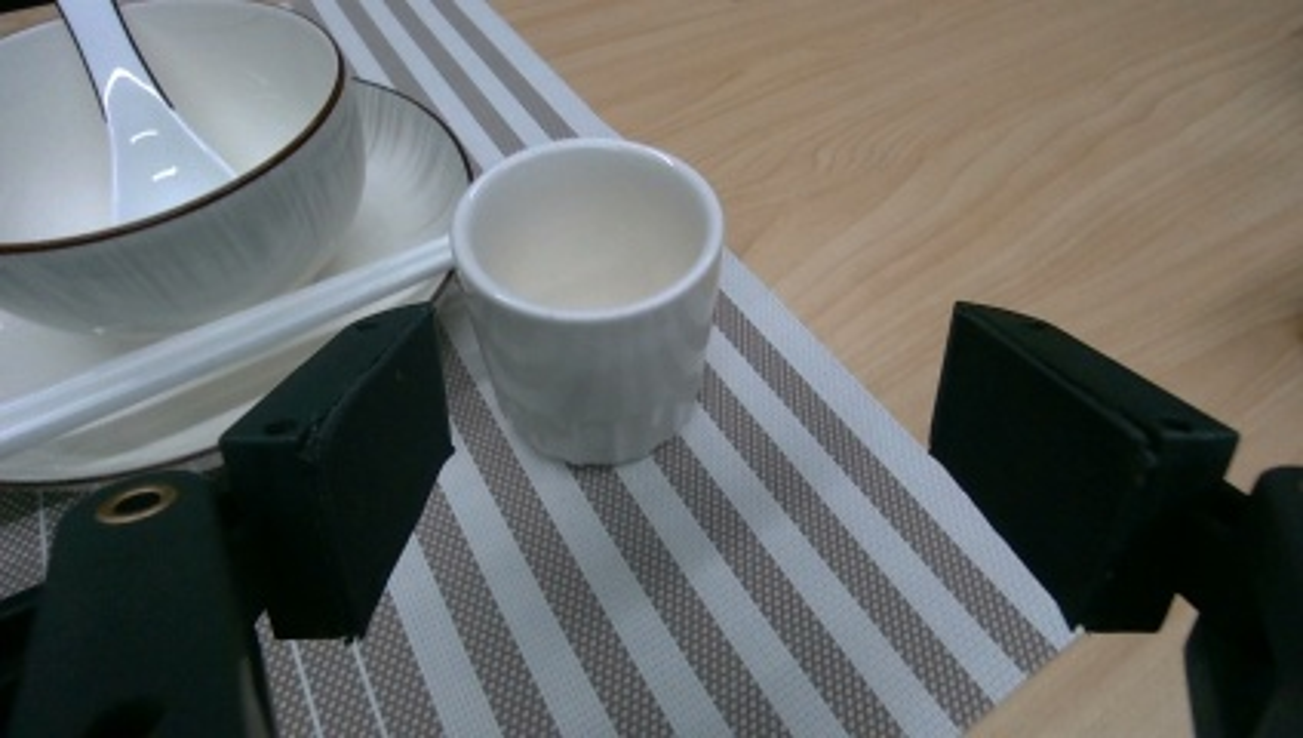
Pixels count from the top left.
If you cut the photo in half but wanted to keep the part of the bowl at pixel [136, 278], which half would you keep, right or left? -> left
To tow the plate at pixel [161, 435] further from the centre of the photo, which side of it should the rope be tied to, left or right? -> left
If this photo were cut into a left photo and a right photo, which one, left or right, would the bowl at pixel [136, 278] mostly fit into? -> left
